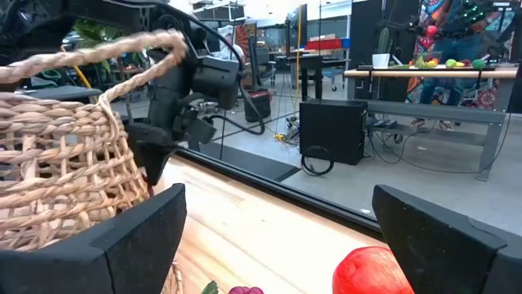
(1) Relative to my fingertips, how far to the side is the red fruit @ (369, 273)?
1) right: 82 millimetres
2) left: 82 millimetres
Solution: 1) right: 82 millimetres
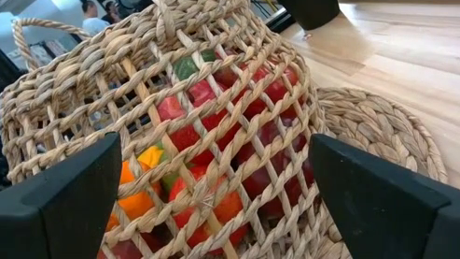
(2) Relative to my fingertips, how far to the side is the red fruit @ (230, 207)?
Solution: Right: 14 millimetres.
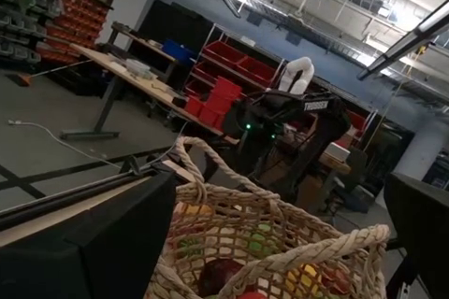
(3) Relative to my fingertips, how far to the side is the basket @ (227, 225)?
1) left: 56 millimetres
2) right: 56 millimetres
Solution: 1) left: 56 millimetres
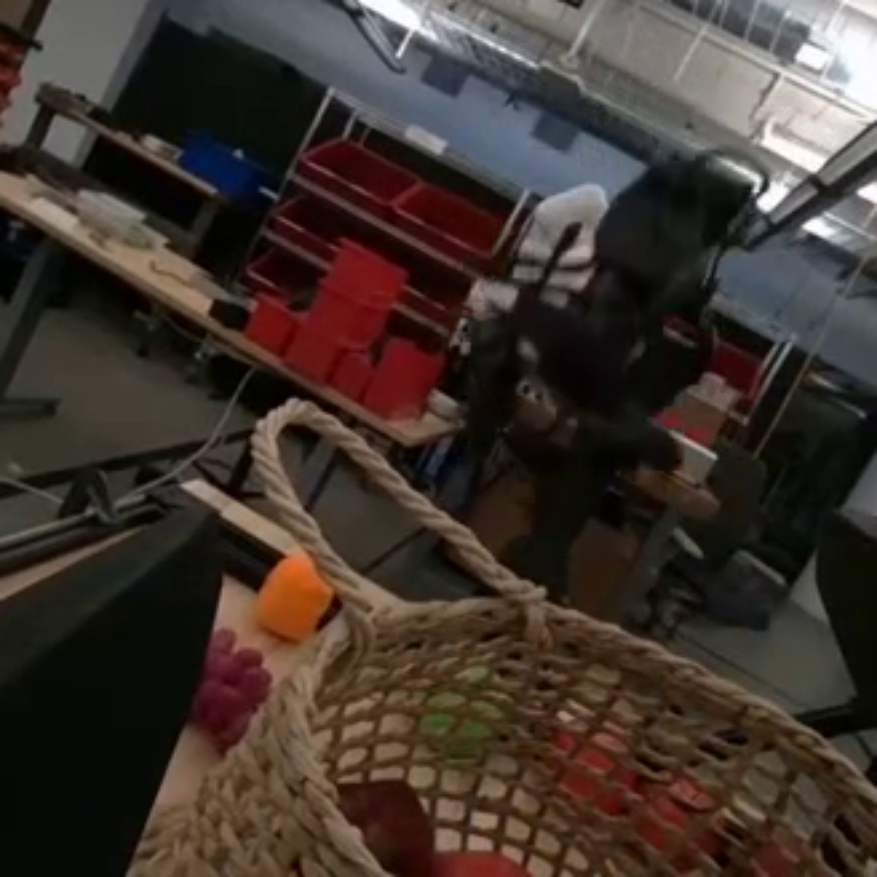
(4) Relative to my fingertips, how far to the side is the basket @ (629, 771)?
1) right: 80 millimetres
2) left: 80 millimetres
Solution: 1) right: 80 millimetres
